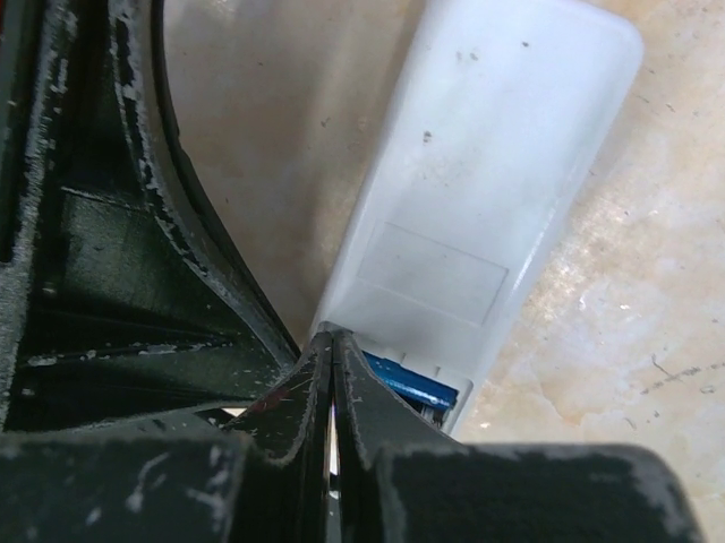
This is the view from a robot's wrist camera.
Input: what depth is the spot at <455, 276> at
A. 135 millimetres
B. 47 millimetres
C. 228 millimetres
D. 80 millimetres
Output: A. 135 millimetres
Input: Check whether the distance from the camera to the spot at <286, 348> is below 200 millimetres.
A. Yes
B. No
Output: A. Yes
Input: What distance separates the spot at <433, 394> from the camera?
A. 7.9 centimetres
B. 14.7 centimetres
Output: B. 14.7 centimetres
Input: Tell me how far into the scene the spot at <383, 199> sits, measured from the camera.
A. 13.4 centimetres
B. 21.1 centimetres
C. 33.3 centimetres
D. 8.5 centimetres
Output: A. 13.4 centimetres
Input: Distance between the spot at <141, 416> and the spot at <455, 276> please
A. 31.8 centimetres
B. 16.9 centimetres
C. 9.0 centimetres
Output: C. 9.0 centimetres
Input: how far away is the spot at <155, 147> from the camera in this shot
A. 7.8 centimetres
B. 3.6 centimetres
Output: A. 7.8 centimetres
